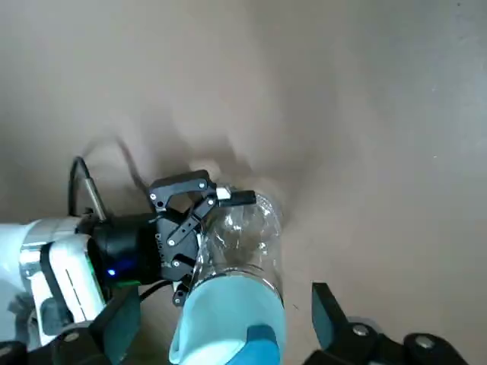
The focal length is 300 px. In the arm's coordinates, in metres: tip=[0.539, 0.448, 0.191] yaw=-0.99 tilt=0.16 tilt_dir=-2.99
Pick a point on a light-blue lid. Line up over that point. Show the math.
Light-blue lid: at (228, 324)
Where the gripper would land: (245, 203)
Gap right in the picture ≈ 0.001 m
Gap up in the picture ≈ -0.015 m
Picture right, in the arm's axes = (cos(yaw), sin(yaw)) = (cos(-0.99), sin(-0.99)) = (0.549, -0.836)
Picture up, in the arm's axes = (-sin(yaw), cos(yaw)) = (0.836, 0.549)
Move = gap right × picture right + gap up × picture up = 0.001 × (0.549, -0.836) + (-0.015) × (0.836, 0.549) = (-0.012, -0.009) m
Target = tip + move = (0.539, 0.448) + (-0.012, -0.009) = (0.527, 0.439) m
Distance to move = √((-0.012)² + (-0.009)²) = 0.015 m
Lined up already (within 0.02 m)? 0.015 < 0.02, so yes
